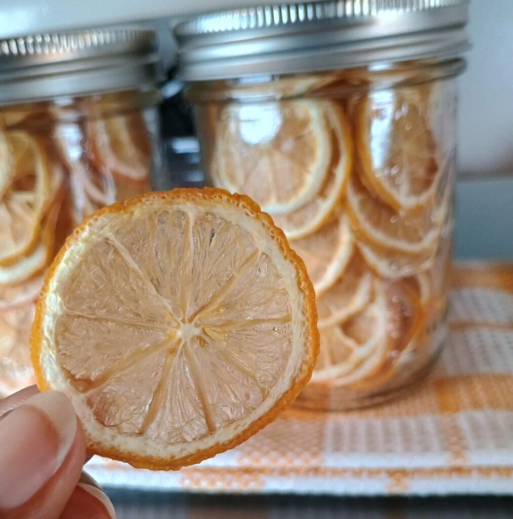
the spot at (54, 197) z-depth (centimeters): 22.9
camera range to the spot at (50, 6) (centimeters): 25.1
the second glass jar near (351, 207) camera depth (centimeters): 22.1
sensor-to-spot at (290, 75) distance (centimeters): 21.4
